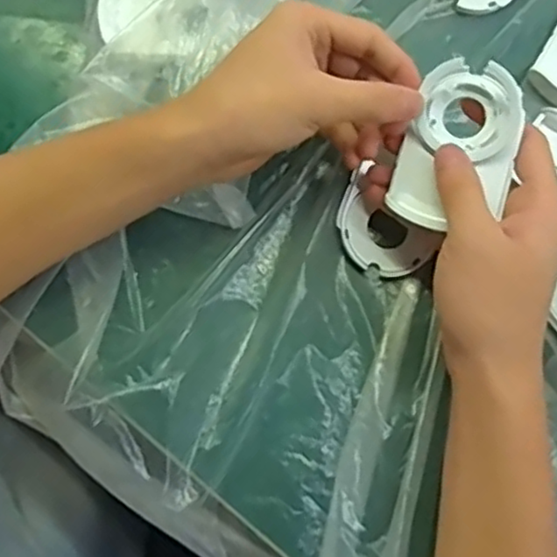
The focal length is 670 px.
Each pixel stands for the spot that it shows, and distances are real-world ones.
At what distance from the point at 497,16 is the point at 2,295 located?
33.2 cm

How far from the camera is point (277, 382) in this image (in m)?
0.354

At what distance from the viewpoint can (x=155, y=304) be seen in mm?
367

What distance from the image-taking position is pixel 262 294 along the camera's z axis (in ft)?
1.217

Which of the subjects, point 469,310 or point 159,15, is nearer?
point 469,310

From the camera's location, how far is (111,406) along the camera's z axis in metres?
0.331

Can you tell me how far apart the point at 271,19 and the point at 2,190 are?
15.2 centimetres

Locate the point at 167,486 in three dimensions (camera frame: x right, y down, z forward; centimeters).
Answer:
(-5.1, 9.5, 33.2)

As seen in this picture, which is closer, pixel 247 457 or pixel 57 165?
pixel 57 165

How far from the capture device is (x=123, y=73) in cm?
37.8

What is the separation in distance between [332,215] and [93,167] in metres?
0.129

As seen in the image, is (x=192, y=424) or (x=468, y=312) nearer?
(x=468, y=312)

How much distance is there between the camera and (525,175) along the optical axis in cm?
31.7

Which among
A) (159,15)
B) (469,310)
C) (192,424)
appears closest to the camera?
(469,310)

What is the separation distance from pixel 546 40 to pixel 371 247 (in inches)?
6.83

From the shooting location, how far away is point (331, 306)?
0.363m

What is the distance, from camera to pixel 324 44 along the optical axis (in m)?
0.328

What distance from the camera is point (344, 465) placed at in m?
0.345

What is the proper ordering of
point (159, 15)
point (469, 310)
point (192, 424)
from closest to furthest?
point (469, 310) < point (192, 424) < point (159, 15)

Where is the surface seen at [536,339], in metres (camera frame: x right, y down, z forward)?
(0.116, 0.027, 0.305)

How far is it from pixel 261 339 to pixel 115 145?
0.400 feet

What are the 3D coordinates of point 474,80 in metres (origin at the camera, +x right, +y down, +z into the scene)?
(0.100, -0.101, 0.329)

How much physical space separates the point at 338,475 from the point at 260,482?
3.8 centimetres
